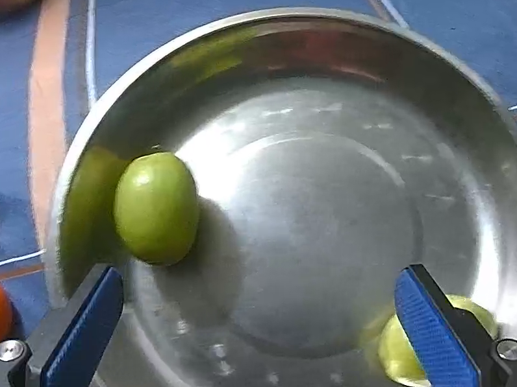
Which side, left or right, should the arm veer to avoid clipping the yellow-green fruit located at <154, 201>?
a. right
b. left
a
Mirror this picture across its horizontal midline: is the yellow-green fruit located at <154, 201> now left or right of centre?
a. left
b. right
a
